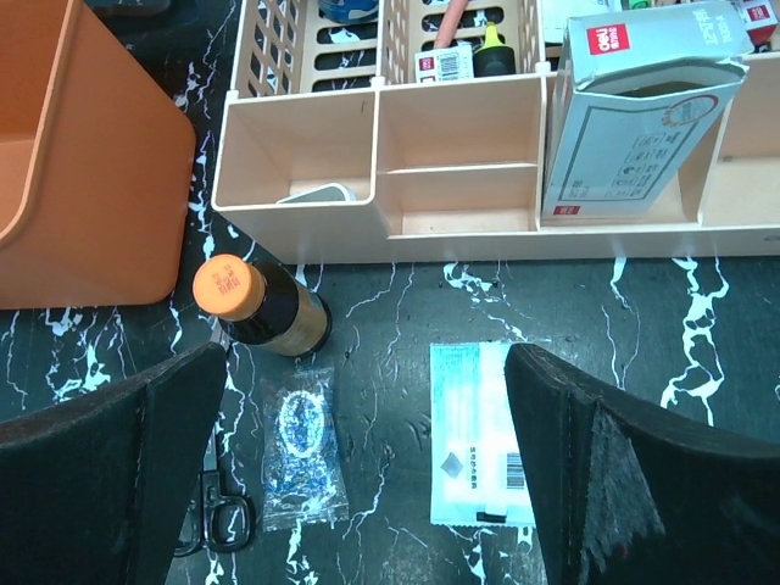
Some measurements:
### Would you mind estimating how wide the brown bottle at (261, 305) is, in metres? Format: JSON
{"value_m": 0.042}

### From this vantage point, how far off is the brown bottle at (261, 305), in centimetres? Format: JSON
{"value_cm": 22.9}

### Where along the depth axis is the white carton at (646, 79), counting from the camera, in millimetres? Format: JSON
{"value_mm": 160}

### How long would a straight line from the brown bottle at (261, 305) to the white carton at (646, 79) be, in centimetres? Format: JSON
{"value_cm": 18.1}

